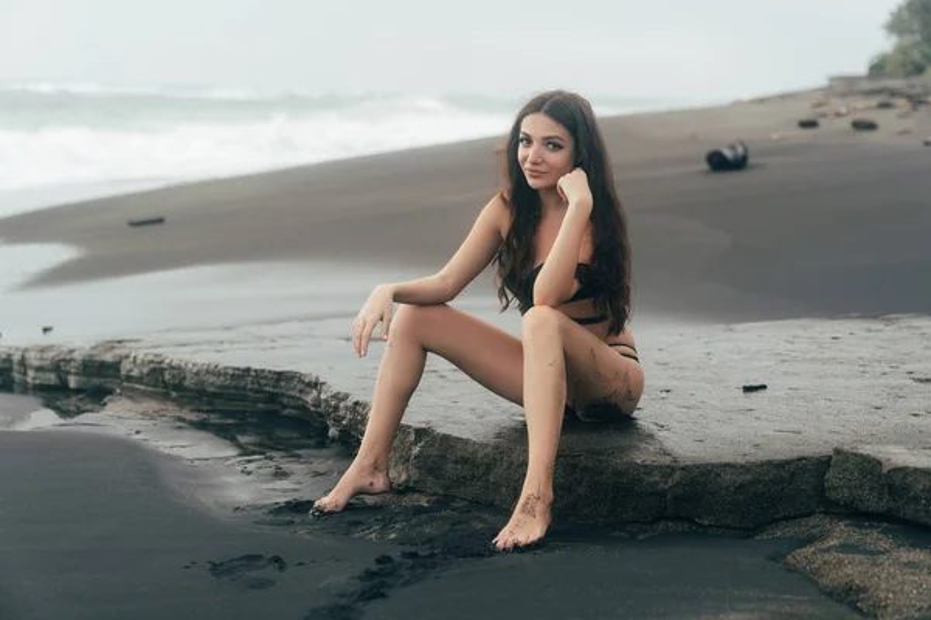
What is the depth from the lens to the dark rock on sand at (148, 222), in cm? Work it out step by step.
Edges: (127, 225), (165, 219)
Real span across the line of sight: about 37.5 cm
Span in pixels = sqrt((165 - 127)^2 + (225 - 219)^2) = 38 px
Focal length: about 1250 px
Distance = focal length * real span / span in pixels = 1250 * 37.5 / 38 = 1233.6 cm
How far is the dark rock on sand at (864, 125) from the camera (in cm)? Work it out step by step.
Edges: (850, 124), (878, 124)
Real span across the line of sight: about 32.6 cm
Span in pixels = 878 - 850 = 28 px
Distance = focal length * real span / span in pixels = 1250 * 32.6 / 28 = 1455.4 cm
